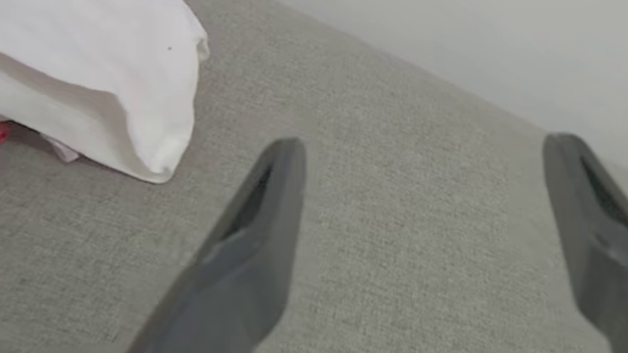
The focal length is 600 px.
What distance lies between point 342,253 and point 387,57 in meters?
0.180

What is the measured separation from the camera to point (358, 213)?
0.284 m

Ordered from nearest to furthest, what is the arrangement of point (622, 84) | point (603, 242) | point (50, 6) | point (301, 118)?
point (603, 242), point (50, 6), point (301, 118), point (622, 84)

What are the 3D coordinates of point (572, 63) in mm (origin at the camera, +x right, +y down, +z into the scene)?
(262, -111, 573)

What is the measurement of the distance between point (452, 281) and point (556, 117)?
0.410 metres

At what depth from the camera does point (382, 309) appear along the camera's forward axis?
25.3 centimetres

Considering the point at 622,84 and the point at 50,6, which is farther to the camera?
the point at 622,84

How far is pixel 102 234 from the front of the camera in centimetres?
24.3

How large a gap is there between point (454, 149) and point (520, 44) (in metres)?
0.279

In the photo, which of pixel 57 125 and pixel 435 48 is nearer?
pixel 57 125

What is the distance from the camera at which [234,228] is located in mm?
90

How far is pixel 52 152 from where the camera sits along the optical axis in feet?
0.860

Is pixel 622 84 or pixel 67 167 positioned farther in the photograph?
pixel 622 84

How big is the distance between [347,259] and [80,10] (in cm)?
14.3

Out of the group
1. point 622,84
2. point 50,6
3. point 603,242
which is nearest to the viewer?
point 603,242

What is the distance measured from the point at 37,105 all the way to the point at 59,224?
4.4 cm

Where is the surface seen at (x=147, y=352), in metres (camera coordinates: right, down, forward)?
(-0.017, 0.018, 0.073)

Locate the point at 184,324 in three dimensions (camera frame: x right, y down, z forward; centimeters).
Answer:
(-1.4, 1.6, 7.6)

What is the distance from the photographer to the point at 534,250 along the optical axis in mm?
301

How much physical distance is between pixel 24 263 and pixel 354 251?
120mm

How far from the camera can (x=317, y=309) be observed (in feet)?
0.803

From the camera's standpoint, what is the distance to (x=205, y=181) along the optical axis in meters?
0.275

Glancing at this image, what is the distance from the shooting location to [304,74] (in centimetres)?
35.9
